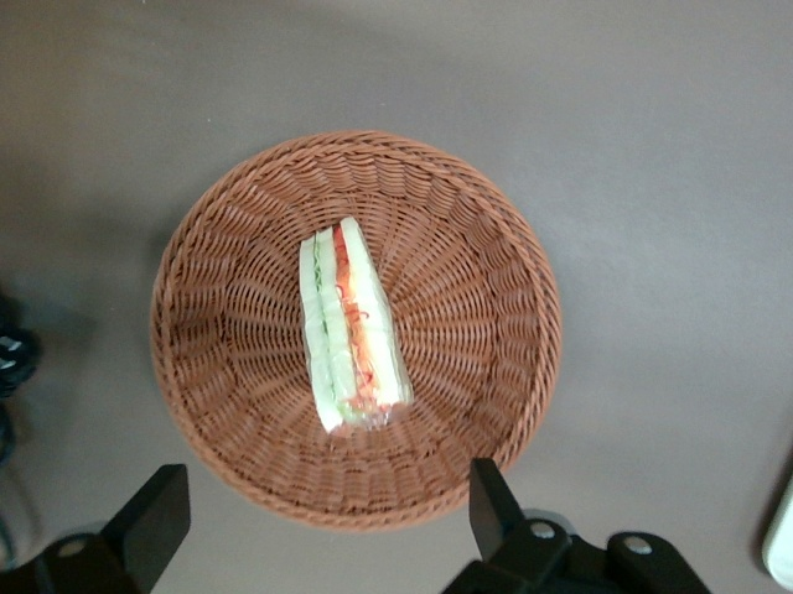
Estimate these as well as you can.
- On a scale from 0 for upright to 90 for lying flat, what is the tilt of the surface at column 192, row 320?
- About 32°.
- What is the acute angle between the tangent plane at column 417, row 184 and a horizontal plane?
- About 62°.
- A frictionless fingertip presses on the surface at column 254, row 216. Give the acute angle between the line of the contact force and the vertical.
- About 57°.
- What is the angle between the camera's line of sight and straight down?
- About 9°.
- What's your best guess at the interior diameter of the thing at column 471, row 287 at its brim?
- About 27.3 centimeters.
